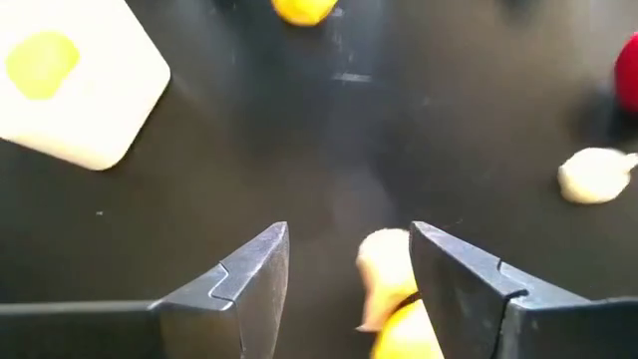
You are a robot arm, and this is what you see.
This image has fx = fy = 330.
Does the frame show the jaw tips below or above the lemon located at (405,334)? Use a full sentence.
In the frame, the jaw tips are above the lemon located at (405,334).
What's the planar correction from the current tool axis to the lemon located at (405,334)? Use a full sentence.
To center the lemon located at (405,334) on the tool axis, the gripper moves 3.4 cm to the right and 8.6 cm down.
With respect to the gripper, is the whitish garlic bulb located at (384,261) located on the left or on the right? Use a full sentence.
To bring the tool in line with the whitish garlic bulb located at (384,261), nudge it right.
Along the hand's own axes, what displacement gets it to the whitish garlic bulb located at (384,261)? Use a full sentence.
The TCP reaches the whitish garlic bulb located at (384,261) after a tool-frame translation of 2.5 cm to the right, 5.9 cm down and 7.1 cm forward.
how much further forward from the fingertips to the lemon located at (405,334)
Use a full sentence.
Moving straight along its axis, the tool tip reaches the level of the lemon located at (405,334) after 4.1 cm.
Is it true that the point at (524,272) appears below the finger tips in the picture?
Yes.
